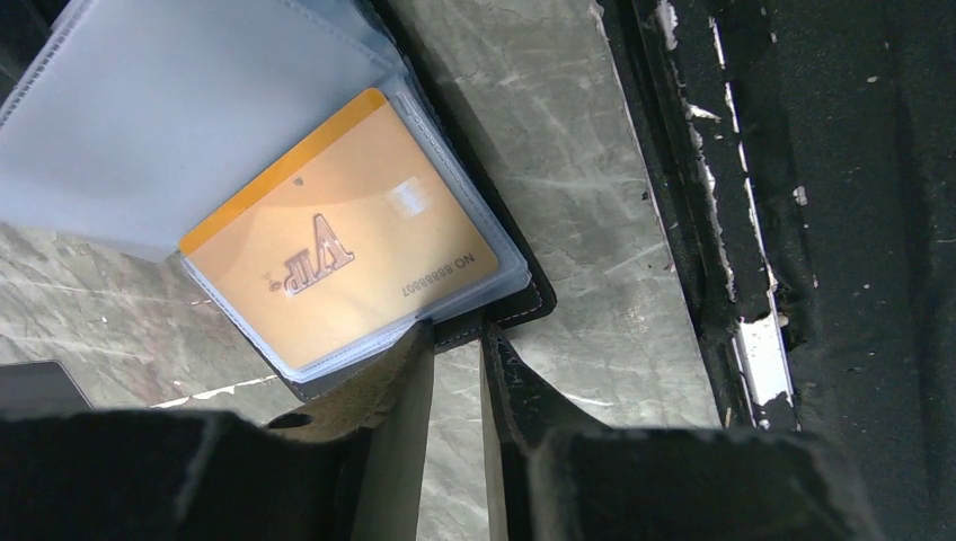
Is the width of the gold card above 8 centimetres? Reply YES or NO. NO
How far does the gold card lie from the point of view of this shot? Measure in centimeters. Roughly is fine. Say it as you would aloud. Thirteen centimetres
